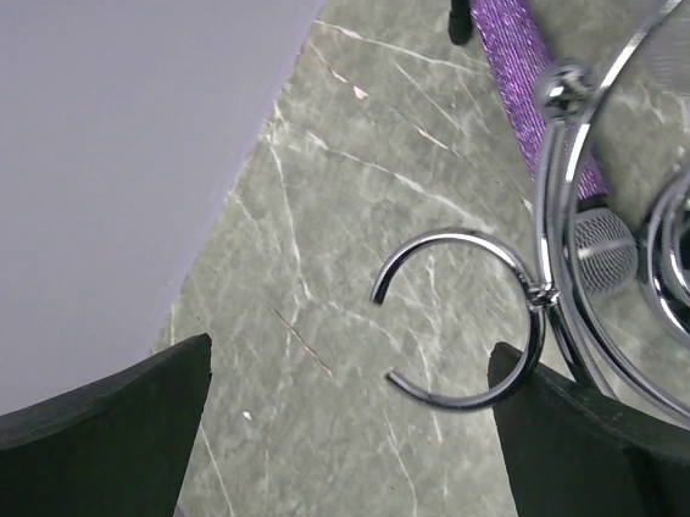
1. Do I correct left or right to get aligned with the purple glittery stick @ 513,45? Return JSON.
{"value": "right"}
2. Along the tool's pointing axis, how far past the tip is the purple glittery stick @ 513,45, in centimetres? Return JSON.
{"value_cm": 26}
